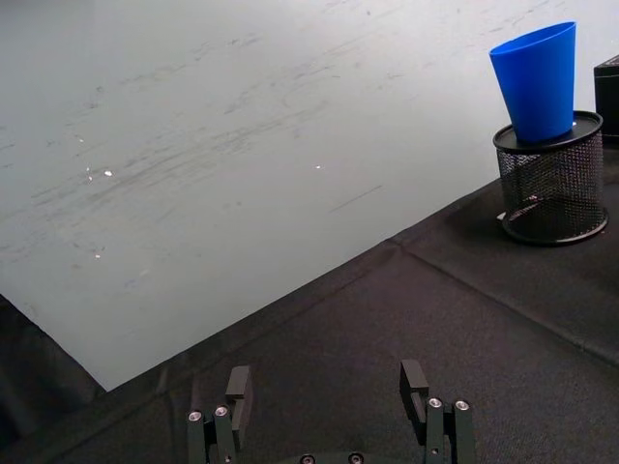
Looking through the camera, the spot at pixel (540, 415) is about 225 mm away.
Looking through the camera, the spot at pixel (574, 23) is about 290 mm away.
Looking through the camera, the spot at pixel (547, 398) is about 231 mm away.
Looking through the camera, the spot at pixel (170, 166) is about 631 mm away.
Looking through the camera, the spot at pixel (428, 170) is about 782 mm away.
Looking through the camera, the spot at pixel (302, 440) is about 272 mm away.
